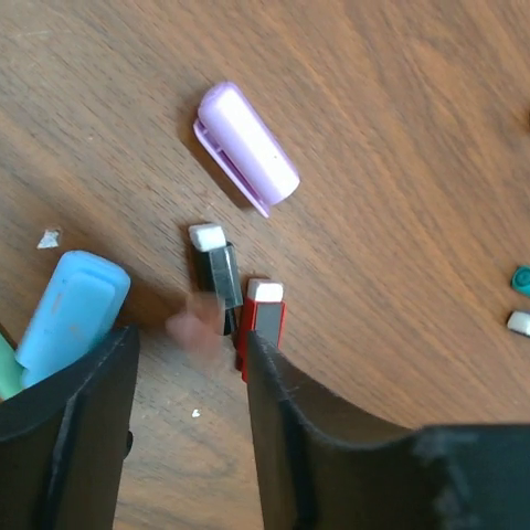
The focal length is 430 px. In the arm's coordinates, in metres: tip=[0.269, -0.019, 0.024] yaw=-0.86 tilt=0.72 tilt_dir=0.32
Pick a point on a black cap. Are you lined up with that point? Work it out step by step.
Black cap: pixel (221, 271)
Going straight down, the gripper lands at: (180, 327)
Error right in the image ≈ 0.012 m
Error up in the image ≈ 0.023 m
Image right, in the arm's axes = (cos(yaw), sin(yaw)) = (cos(-0.86), sin(-0.86)) = (0.652, -0.758)
Image up, in the arm's axes = (-sin(yaw), cos(yaw)) = (0.758, 0.652)
Move = error right × image right + error up × image up = 0.012 × (0.652, -0.758) + 0.023 × (0.758, 0.652) = (0.025, 0.006) m
New position = tip + move = (0.269, -0.019) + (0.025, 0.006) = (0.294, -0.013) m
Distance to move = √(0.025² + 0.006²) = 0.026 m
Lined up (within 0.02 m)? 0.026 ≥ 0.02, so no
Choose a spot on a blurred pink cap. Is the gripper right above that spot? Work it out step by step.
Blurred pink cap: pixel (198, 319)
Going straight down, the gripper lands at: (180, 327)
Error right in the image ≈ 0.008 m
Error up in the image ≈ 0.003 m
Image right, in the arm's axes = (cos(yaw), sin(yaw)) = (cos(-0.86), sin(-0.86)) = (0.652, -0.758)
Image up, in the arm's axes = (-sin(yaw), cos(yaw)) = (0.758, 0.652)
Move = error right × image right + error up × image up = 0.008 × (0.652, -0.758) + 0.003 × (0.758, 0.652) = (0.007, -0.004) m
New position = tip + move = (0.269, -0.019) + (0.007, -0.004) = (0.276, -0.023) m
Distance to move = √(0.007² + (-0.004)²) = 0.008 m
Lined up (within 0.02 m)? 0.008 < 0.02, so yes
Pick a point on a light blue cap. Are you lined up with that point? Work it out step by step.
Light blue cap: pixel (75, 315)
Going straight down, the gripper lands at: (180, 327)
Error right in the image ≈ -0.037 m
Error up in the image ≈ 0.015 m
Image right, in the arm's axes = (cos(yaw), sin(yaw)) = (cos(-0.86), sin(-0.86)) = (0.652, -0.758)
Image up, in the arm's axes = (-sin(yaw), cos(yaw)) = (0.758, 0.652)
Move = error right × image right + error up × image up = -0.037 × (0.652, -0.758) + 0.015 × (0.758, 0.652) = (-0.013, 0.038) m
New position = tip + move = (0.269, -0.019) + (-0.013, 0.038) = (0.256, 0.019) m
Distance to move = √((-0.013)² + 0.038²) = 0.040 m
Lined up (within 0.02 m)? 0.040 ≥ 0.02, so no
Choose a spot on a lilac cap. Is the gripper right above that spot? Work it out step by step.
Lilac cap: pixel (246, 144)
Going straight down, the gripper lands at: (180, 327)
Error right in the image ≈ 0.016 m
Error up in the image ≈ 0.065 m
Image right, in the arm's axes = (cos(yaw), sin(yaw)) = (cos(-0.86), sin(-0.86)) = (0.652, -0.758)
Image up, in the arm's axes = (-sin(yaw), cos(yaw)) = (0.758, 0.652)
Move = error right × image right + error up × image up = 0.016 × (0.652, -0.758) + 0.065 × (0.758, 0.652) = (0.060, 0.030) m
New position = tip + move = (0.269, -0.019) + (0.060, 0.030) = (0.329, 0.011) m
Distance to move = √(0.060² + 0.030²) = 0.067 m
Lined up (within 0.02 m)? 0.067 ≥ 0.02, so no
